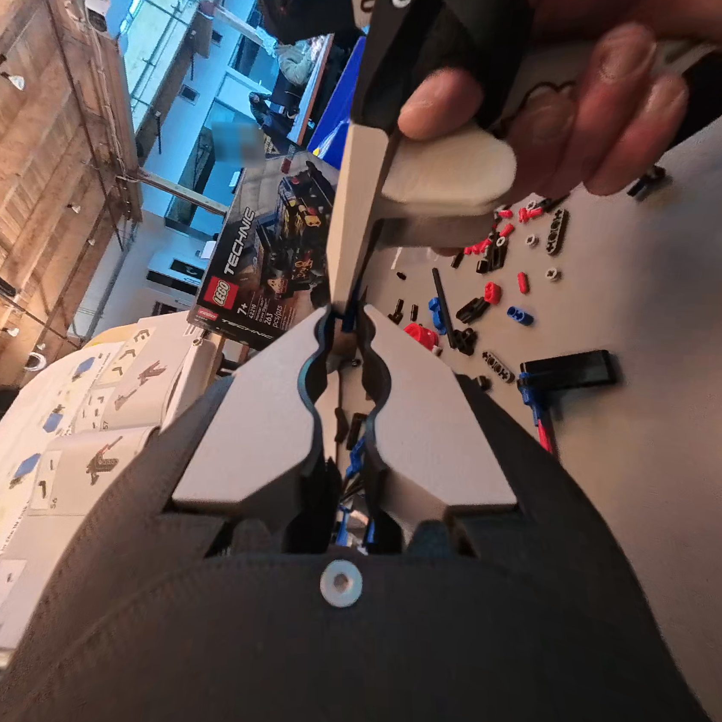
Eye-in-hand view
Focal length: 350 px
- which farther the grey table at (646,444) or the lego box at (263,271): lego box
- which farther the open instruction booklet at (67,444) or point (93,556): open instruction booklet at (67,444)
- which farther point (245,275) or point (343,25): point (245,275)
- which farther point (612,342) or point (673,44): point (612,342)
